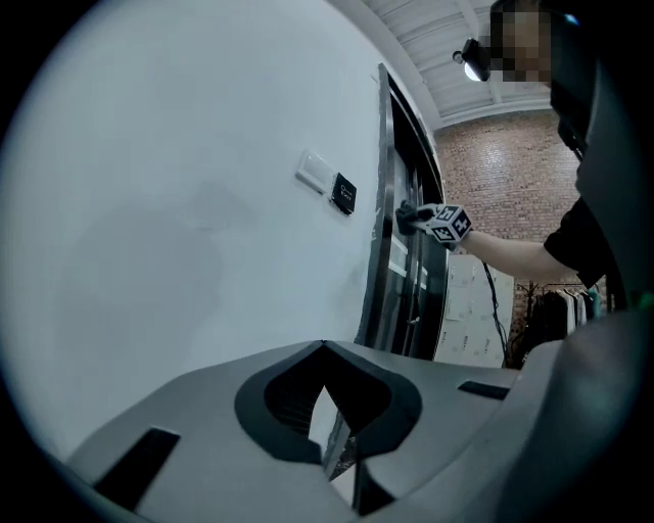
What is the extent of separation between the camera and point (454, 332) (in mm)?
1450

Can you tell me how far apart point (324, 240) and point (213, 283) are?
234 mm

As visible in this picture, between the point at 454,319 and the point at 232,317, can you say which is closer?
the point at 232,317

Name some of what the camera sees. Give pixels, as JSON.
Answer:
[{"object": "brick wall", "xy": [491, 174]}]

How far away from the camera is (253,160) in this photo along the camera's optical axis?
0.781 feet

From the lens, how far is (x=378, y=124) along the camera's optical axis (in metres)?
0.600

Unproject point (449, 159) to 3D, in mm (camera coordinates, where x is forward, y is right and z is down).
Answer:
(2263, 2405, -1881)

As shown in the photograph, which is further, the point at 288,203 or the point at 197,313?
the point at 288,203

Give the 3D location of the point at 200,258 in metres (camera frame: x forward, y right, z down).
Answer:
(0.185, -0.180, 0.005)

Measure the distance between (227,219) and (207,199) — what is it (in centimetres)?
4.2

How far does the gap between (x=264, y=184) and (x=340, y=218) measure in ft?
0.668

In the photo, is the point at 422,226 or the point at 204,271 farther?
the point at 422,226

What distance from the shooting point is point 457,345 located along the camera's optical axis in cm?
137.1

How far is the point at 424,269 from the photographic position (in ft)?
5.183

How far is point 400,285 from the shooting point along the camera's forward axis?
3.511 ft

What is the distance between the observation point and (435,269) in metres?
1.726

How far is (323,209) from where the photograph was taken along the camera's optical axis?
1.145ft

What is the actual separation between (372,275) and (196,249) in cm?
42.8
